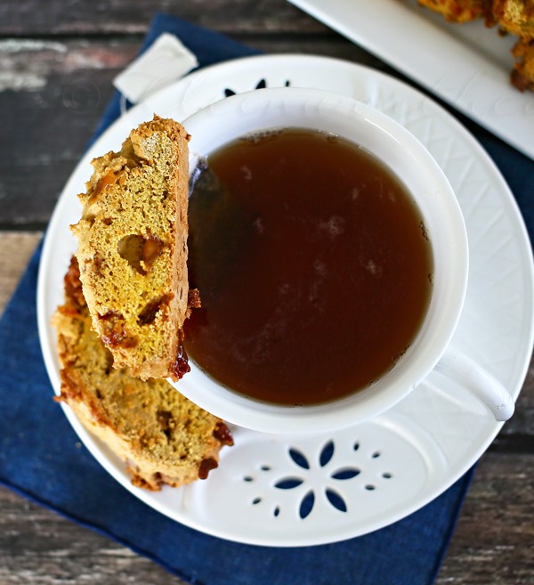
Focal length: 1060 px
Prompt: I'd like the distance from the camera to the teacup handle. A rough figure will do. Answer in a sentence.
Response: The z-distance from the camera to the teacup handle is 289 millimeters.

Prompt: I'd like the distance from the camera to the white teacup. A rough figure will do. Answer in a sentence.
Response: The z-distance from the camera to the white teacup is 302 millimeters.

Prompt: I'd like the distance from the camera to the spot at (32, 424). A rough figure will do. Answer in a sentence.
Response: The z-distance from the camera to the spot at (32, 424) is 381 millimeters.

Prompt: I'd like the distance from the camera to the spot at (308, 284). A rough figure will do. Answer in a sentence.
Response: The z-distance from the camera to the spot at (308, 284) is 314 millimeters.

